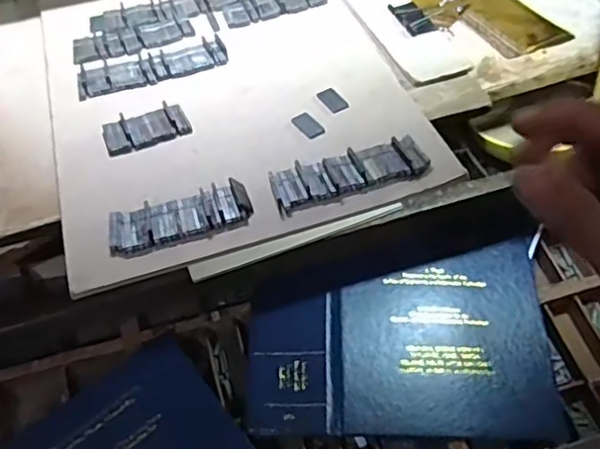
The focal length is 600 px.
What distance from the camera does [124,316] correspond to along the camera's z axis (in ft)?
1.979

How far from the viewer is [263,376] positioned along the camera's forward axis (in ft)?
1.874

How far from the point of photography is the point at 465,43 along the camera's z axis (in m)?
0.603

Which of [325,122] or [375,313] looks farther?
[375,313]

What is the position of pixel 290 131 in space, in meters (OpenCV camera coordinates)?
(-0.005, -0.054, 0.346)

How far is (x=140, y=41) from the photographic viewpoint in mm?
406

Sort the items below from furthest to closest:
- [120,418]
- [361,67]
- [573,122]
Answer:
1. [120,418]
2. [361,67]
3. [573,122]

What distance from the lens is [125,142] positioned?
33.9 centimetres

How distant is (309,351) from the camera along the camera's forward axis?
1.925 ft

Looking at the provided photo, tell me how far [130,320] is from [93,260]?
334 mm

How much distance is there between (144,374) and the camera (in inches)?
22.82

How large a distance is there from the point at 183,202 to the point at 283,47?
15.0 cm

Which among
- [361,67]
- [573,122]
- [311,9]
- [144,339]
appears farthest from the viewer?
[144,339]

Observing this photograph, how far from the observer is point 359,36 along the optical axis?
0.404 m

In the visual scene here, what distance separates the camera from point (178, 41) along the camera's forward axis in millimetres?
408

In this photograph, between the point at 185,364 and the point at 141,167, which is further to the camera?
the point at 185,364

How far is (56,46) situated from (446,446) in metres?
0.469

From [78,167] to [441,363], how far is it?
15.62 inches

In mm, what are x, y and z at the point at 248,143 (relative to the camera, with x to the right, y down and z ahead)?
(-30, -46, 342)

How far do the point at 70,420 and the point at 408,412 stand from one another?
0.315m

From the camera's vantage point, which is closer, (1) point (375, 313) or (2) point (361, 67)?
(2) point (361, 67)

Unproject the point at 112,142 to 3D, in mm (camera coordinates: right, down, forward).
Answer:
(-107, -46, 340)

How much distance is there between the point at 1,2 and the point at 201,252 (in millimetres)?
317
